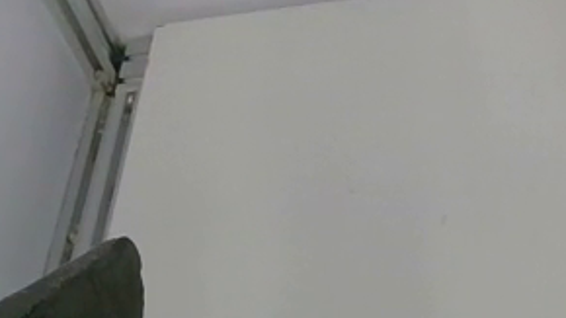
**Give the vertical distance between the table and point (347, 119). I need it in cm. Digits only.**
0.0

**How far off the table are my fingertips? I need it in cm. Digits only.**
33.2

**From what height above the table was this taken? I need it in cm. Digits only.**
45.5

